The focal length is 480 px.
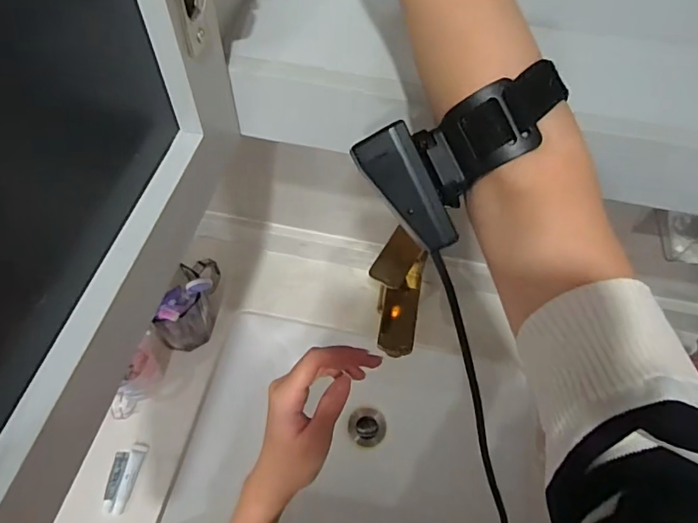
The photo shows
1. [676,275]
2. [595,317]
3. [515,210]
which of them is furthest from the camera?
[676,275]

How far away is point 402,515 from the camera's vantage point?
2.343 feet

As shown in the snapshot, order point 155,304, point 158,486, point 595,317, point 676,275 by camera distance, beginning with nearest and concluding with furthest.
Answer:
point 595,317 < point 155,304 < point 158,486 < point 676,275

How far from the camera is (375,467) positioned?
0.740 m

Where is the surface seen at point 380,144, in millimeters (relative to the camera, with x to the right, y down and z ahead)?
(16, -60, 245)

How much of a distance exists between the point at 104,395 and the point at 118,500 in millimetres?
372

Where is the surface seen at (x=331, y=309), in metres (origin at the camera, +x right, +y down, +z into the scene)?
(-0.025, 0.068, 0.683)

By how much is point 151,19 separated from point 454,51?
0.508ft

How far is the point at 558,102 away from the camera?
22.0 centimetres

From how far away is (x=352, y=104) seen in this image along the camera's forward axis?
0.338 metres

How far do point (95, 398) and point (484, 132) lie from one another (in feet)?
0.769

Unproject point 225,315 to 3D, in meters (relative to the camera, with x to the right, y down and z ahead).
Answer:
(-0.172, 0.075, 0.670)

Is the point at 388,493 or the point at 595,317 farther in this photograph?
the point at 388,493

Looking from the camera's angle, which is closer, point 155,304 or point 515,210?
point 515,210

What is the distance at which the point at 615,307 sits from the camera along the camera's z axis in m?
0.194

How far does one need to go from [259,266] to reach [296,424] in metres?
0.418

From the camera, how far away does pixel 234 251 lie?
0.722m

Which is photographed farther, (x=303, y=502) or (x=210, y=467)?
(x=303, y=502)

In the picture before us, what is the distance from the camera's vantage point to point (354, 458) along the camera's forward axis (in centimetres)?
74.5

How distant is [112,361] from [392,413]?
0.563m

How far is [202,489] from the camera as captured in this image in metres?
0.617

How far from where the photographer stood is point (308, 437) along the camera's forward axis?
32.8 cm

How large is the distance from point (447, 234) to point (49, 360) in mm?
204
